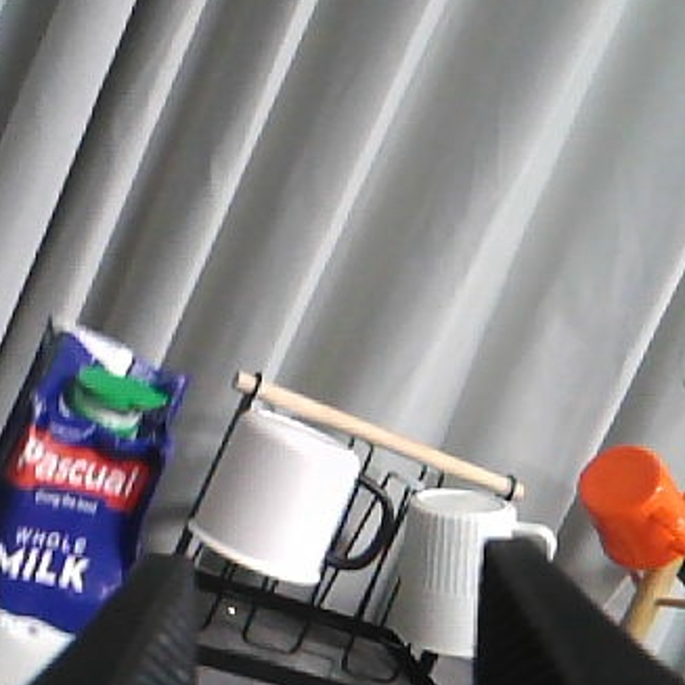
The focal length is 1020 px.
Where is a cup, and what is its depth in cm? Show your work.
Pixel: (449, 522)
Endpoints: (440, 652), (492, 497)
Size in pixels = √((492 - 440)² + (652 - 497)²) = 163 px
True size ≈ 11.1 cm
Depth = focal length · true size / size in pixels = 1020 · 11.1 / 163 = 69.5 cm
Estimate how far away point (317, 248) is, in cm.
82.3
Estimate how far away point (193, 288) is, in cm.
83.2
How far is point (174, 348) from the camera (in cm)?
83.2
